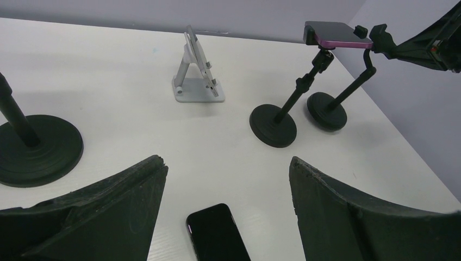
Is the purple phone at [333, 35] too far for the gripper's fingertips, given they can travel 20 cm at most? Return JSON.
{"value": true}
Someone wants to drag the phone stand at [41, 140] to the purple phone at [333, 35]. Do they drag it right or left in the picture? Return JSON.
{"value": "right"}
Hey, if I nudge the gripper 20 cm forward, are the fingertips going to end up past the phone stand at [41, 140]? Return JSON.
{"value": true}
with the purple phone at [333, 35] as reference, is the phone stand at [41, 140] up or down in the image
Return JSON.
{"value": "down"}
